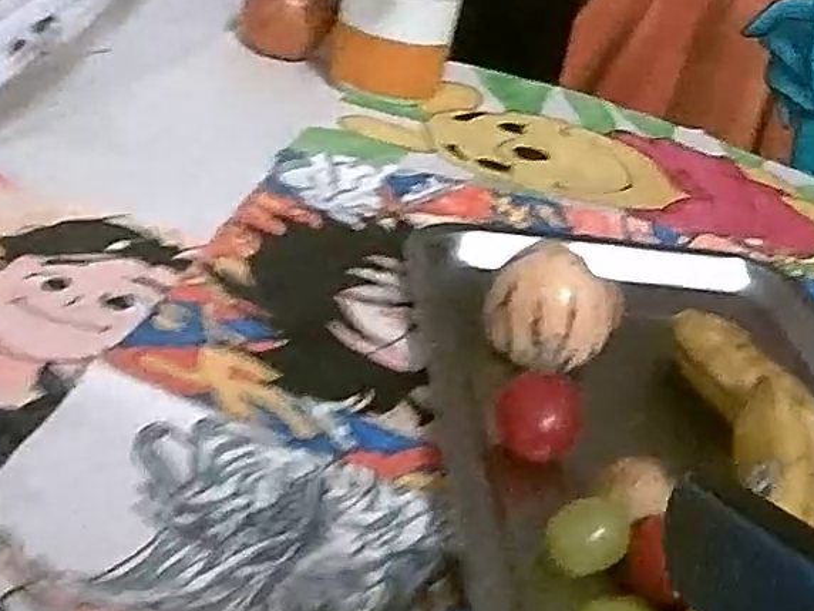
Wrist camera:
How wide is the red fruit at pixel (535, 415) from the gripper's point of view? 3.0 cm
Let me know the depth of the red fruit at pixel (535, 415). It's 34.4 cm away.
